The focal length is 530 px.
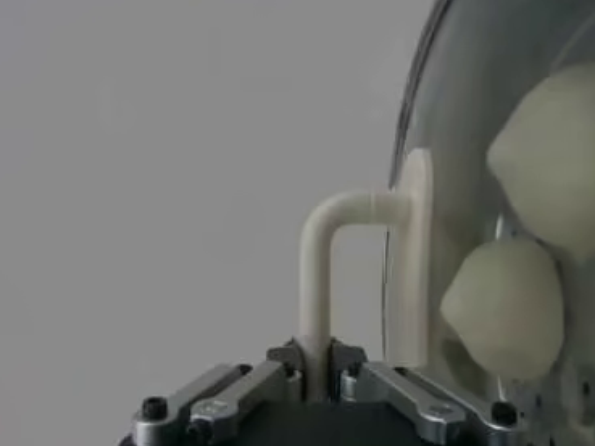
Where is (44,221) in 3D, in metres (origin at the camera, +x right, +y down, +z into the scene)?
(-0.235, -0.001, 0.489)

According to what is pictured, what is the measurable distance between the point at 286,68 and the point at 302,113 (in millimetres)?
46

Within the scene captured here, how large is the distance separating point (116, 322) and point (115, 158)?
0.153m

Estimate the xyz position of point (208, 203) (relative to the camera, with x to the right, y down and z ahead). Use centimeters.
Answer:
(-8.3, -1.8, 49.7)

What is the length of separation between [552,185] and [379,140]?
1.051 ft

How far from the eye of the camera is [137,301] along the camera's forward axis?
49.0cm

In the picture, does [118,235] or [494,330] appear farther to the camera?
[118,235]

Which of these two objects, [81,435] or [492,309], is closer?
[492,309]

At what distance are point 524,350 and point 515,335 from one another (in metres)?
0.014

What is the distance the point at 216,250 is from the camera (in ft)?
1.626

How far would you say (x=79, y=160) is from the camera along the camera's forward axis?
0.495 meters

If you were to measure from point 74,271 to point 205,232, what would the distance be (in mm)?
126

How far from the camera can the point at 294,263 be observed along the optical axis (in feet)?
1.644

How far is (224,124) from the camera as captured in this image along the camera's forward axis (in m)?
0.502

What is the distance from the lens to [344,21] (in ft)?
1.700

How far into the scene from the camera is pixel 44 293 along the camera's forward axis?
487mm

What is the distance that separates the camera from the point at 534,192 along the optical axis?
0.211 meters

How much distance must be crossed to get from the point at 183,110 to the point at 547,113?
36.5 centimetres

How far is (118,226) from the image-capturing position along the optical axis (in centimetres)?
49.3

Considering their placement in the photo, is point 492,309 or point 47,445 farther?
point 47,445

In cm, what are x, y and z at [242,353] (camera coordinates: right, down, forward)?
(-5.1, 12.2, 49.5)
